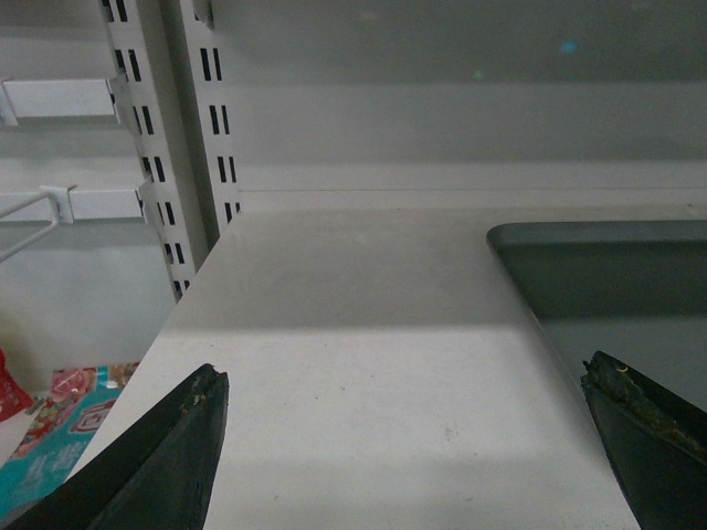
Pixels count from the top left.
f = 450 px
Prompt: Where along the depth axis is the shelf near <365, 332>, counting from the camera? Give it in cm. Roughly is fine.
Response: 30

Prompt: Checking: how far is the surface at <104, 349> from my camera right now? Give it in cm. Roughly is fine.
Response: 54

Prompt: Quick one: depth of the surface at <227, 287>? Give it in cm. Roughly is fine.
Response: 35

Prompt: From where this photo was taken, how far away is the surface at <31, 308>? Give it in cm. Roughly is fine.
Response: 51

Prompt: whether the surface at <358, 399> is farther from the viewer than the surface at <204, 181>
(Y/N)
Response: N

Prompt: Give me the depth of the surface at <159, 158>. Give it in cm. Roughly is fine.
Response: 45

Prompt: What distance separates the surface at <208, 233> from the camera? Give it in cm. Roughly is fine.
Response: 51

